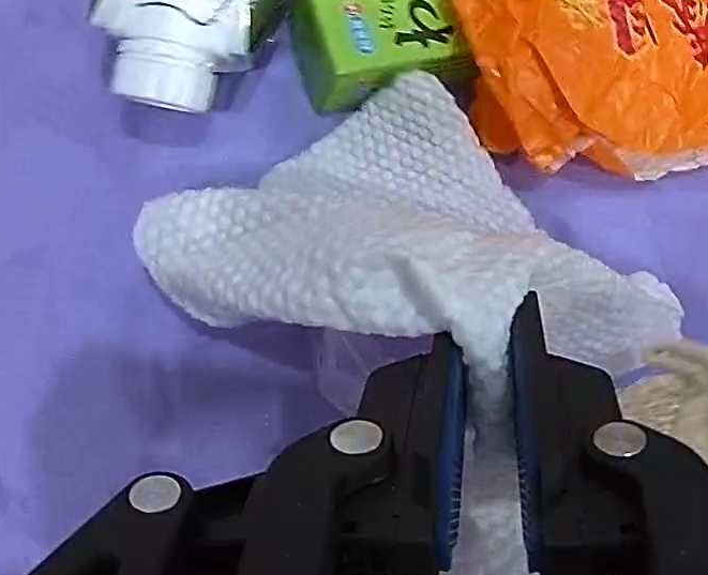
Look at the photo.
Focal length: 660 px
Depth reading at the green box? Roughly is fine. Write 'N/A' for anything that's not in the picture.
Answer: approx. 18 centimetres
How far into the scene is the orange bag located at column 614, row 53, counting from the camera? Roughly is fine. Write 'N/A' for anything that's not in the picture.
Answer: approx. 18 centimetres
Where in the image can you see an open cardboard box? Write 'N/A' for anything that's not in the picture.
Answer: N/A
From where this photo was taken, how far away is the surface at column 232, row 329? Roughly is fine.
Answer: approx. 18 centimetres
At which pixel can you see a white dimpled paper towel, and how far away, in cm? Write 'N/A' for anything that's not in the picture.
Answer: column 370, row 245, 12 centimetres
